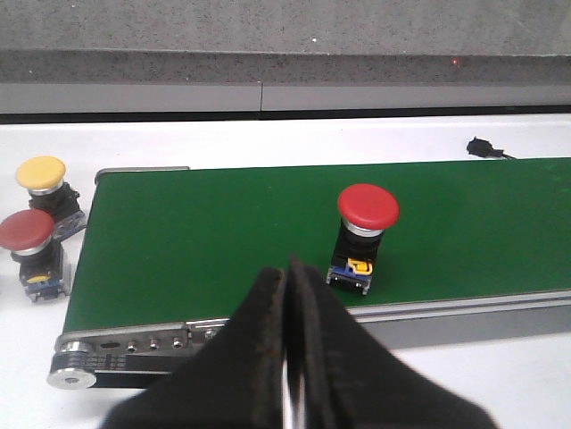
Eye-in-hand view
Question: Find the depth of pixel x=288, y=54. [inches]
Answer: 19.8 inches

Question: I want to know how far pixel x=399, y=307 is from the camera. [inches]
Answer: 12.3 inches

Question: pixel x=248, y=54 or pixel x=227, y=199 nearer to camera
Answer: pixel x=227, y=199

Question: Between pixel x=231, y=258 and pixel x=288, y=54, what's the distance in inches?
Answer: 10.9 inches

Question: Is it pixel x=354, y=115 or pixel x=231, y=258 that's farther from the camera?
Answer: pixel x=354, y=115

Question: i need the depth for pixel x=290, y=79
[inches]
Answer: 20.9 inches

